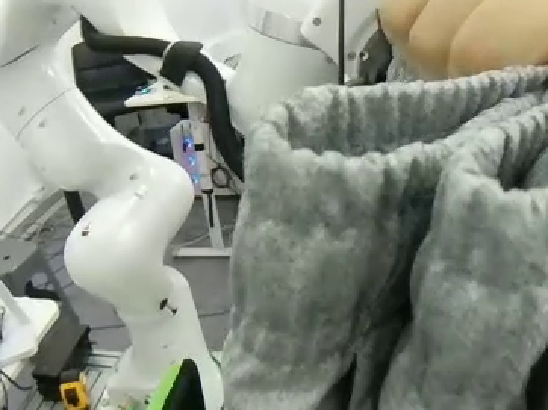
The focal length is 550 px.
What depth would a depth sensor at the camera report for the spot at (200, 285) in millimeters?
2489 mm
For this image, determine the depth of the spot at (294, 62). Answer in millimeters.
410 mm
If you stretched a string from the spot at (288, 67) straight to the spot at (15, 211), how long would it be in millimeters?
3084 mm
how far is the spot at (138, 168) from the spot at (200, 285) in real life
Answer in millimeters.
1806 mm
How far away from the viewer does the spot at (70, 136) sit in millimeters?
679 mm
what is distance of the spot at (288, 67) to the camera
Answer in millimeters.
416 mm
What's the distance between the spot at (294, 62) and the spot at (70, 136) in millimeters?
388 mm
